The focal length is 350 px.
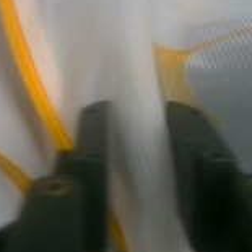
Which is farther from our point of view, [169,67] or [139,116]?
[169,67]

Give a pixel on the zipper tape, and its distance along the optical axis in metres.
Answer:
(18, 54), 0.122 metres

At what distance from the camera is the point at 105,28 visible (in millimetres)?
128

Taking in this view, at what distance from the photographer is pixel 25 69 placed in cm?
12.1

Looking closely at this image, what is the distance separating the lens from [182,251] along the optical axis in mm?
98

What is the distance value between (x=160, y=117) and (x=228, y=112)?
6.4 cm

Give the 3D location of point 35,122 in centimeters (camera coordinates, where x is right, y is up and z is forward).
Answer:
(-3.4, 0.1, 13.0)

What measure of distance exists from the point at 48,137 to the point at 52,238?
75 mm

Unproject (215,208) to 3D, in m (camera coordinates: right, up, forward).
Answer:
(0.019, -0.018, 0.078)

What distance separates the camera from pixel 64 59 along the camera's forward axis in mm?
133

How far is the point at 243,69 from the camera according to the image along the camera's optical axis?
161 mm

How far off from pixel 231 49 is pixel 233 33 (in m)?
0.011

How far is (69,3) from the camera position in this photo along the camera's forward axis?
0.135 metres

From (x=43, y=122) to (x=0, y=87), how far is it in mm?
25

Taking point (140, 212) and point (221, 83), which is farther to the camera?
point (221, 83)

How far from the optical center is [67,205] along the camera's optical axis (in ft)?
0.213

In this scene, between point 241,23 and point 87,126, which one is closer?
point 87,126

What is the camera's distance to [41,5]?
13.2cm
